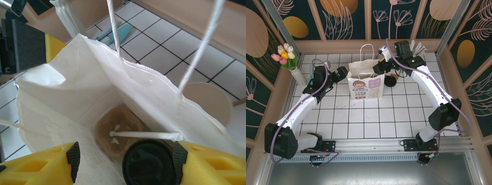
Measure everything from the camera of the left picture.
the bag near x=96, y=77 depth from viewpoint: 10.1 inches
camera distance pixel x=132, y=128 minus pixel x=66, y=52: 7.0 inches
depth of the takeout coffee near x=150, y=165: 9.2 inches
pixel x=44, y=144 vs pixel x=122, y=51 closest: pixel x=44, y=144
estimated depth of pixel x=30, y=169: 2.7 inches
pixel x=177, y=36 depth: 20.4 inches
